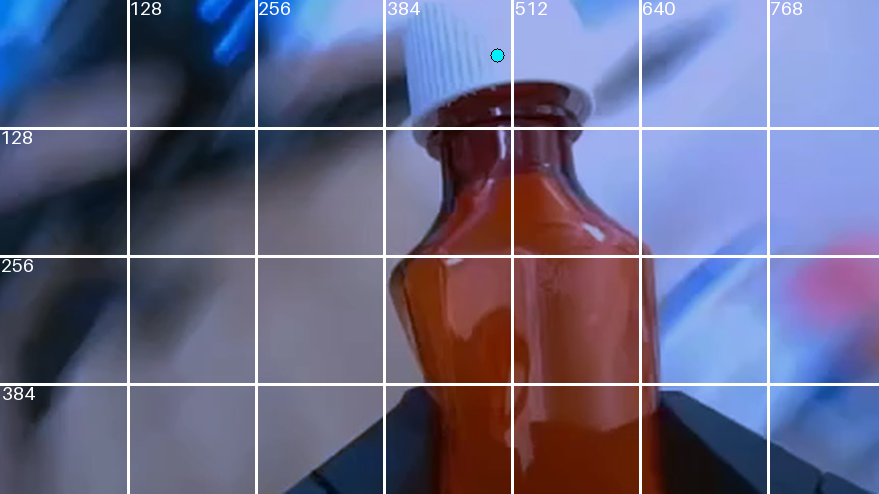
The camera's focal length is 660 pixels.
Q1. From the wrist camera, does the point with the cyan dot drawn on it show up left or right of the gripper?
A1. left

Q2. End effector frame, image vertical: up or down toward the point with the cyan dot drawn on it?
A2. up

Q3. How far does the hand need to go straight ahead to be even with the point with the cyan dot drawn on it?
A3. about 0.8 centimeters

